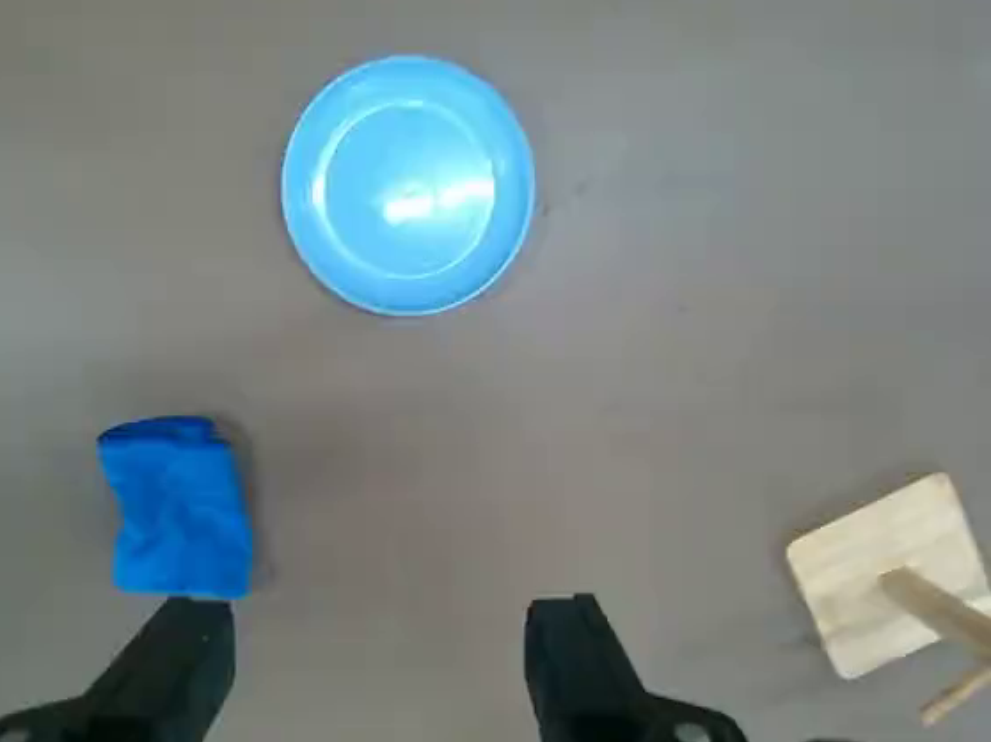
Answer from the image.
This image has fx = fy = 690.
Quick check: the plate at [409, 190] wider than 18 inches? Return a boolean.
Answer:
False
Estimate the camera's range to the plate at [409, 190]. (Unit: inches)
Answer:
Roughly 21.8 inches.
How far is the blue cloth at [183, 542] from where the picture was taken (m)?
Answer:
Somewhere near 0.587 meters.
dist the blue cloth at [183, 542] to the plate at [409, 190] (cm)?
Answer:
Around 35.2 centimeters.
